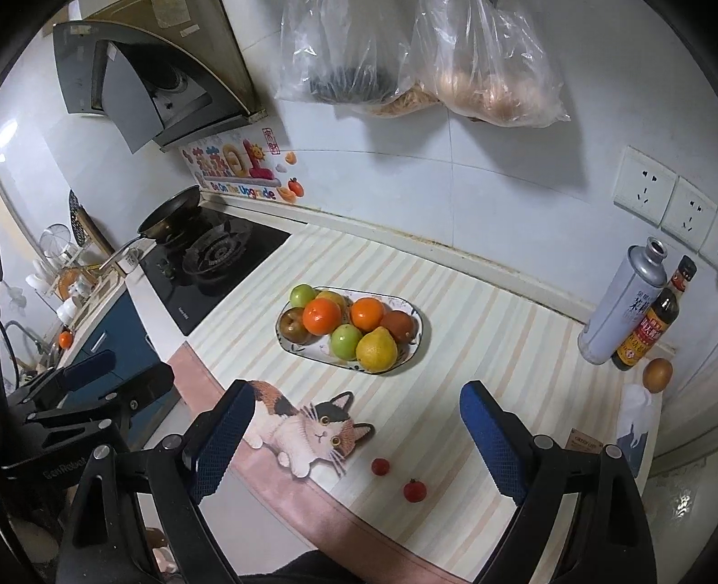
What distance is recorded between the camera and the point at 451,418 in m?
0.37

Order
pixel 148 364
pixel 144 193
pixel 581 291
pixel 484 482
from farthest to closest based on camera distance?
pixel 148 364 → pixel 144 193 → pixel 581 291 → pixel 484 482

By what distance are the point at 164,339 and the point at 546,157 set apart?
886 millimetres

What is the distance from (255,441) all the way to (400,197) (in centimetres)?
51.9

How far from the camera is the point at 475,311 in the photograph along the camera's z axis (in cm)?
48.2

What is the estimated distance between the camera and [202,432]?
0.07 meters

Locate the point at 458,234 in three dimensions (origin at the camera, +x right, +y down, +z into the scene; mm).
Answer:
(189, -110, 504)

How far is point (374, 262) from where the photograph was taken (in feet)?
2.03

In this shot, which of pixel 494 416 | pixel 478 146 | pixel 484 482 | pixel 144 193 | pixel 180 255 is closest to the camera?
pixel 494 416

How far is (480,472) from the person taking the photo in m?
0.30

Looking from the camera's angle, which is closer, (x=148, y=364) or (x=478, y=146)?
(x=478, y=146)

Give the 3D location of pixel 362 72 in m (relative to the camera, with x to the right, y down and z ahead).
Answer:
(0.005, -0.275, 0.273)

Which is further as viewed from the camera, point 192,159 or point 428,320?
point 192,159

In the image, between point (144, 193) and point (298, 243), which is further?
point (144, 193)

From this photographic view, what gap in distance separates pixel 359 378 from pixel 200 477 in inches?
15.66

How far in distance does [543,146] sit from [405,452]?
47.0cm

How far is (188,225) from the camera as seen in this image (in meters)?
0.90

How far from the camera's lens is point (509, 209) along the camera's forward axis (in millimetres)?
392

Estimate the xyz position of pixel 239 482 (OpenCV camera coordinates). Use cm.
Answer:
(-55.4, 87.2, 99.6)

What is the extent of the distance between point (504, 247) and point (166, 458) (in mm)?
523

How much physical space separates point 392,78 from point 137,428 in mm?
1883

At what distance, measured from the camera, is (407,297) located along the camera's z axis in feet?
1.76

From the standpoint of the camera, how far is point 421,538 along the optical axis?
0.849ft
